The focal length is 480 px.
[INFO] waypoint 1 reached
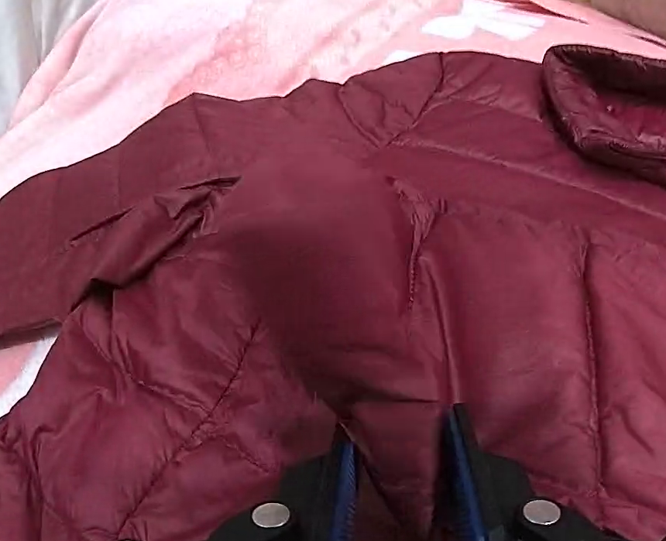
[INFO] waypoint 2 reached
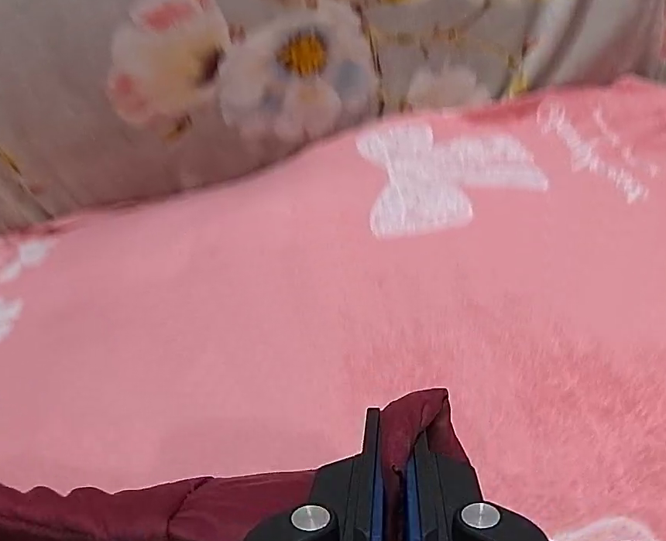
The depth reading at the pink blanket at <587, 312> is 31.5 cm.
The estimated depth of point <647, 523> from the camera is 17.3 cm.
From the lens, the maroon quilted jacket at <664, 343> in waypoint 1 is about 13.6 cm away.
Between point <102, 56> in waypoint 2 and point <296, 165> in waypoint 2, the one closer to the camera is point <102, 56> in waypoint 2.
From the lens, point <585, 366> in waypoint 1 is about 13.3 cm away.
